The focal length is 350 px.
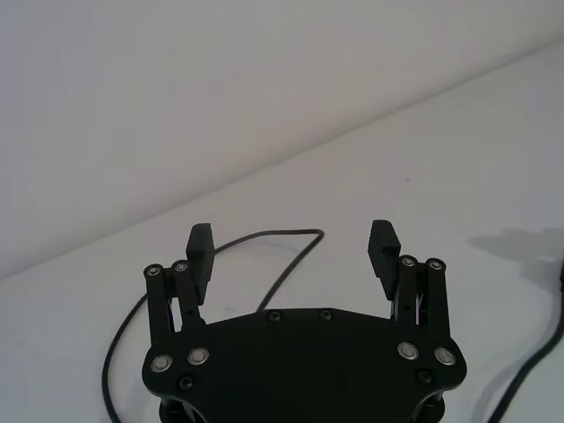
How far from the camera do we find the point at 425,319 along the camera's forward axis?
136mm

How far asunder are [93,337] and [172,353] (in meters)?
0.397

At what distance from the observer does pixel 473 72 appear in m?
0.758

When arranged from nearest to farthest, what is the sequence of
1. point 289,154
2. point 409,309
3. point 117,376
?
point 409,309, point 117,376, point 289,154

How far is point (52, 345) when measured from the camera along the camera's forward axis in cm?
43.1

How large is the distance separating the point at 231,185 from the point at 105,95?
0.233m

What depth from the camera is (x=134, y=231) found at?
559 millimetres

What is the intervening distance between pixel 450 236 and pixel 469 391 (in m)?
0.192

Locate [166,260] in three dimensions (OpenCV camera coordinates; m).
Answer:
(-0.170, 0.072, 0.518)

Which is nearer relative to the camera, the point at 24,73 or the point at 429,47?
the point at 24,73

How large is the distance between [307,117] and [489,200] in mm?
318

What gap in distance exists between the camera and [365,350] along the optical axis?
10.7 centimetres

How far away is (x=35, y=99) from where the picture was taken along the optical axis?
42.6 centimetres

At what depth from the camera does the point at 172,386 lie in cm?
9.9

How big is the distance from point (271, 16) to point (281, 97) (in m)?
0.120

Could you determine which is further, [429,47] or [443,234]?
[429,47]

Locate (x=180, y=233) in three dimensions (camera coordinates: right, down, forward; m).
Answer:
(-0.158, 0.034, 0.551)

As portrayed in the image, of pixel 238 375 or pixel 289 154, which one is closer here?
pixel 238 375

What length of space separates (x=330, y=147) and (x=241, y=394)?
0.593 m

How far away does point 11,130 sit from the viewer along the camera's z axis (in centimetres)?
42.5

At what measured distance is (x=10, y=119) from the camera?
42.1 cm

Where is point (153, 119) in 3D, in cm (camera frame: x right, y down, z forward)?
(-18.3, -13.1, 50.1)

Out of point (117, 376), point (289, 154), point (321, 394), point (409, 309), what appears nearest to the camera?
point (321, 394)
